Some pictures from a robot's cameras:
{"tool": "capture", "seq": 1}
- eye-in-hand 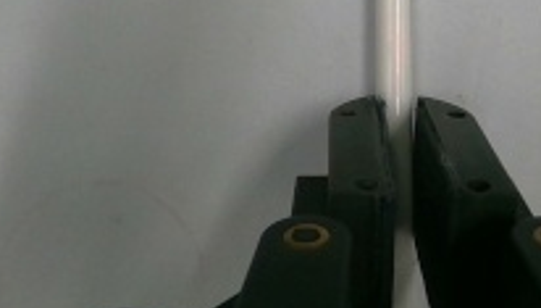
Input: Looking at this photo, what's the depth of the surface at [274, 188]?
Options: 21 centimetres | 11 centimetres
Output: 11 centimetres
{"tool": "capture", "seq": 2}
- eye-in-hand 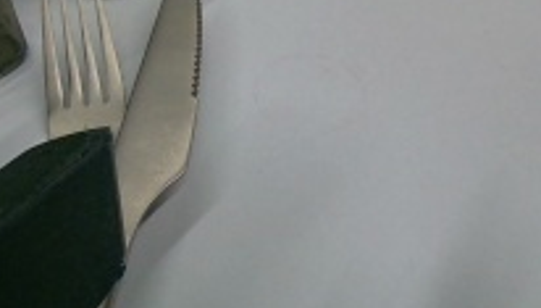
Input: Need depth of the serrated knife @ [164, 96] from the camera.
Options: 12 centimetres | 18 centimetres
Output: 18 centimetres
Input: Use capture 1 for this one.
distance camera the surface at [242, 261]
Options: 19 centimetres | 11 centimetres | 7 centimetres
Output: 11 centimetres
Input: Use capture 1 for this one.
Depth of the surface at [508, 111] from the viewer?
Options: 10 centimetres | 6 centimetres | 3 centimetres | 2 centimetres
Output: 10 centimetres
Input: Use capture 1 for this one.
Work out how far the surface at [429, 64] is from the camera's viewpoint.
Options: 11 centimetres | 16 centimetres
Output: 11 centimetres
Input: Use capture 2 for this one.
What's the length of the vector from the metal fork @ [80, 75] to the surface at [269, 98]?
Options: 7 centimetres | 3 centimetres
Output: 7 centimetres
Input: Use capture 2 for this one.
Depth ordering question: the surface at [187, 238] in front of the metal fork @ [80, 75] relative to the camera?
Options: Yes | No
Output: Yes
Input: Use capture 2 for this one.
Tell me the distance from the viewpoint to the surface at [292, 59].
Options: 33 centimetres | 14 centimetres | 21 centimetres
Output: 21 centimetres
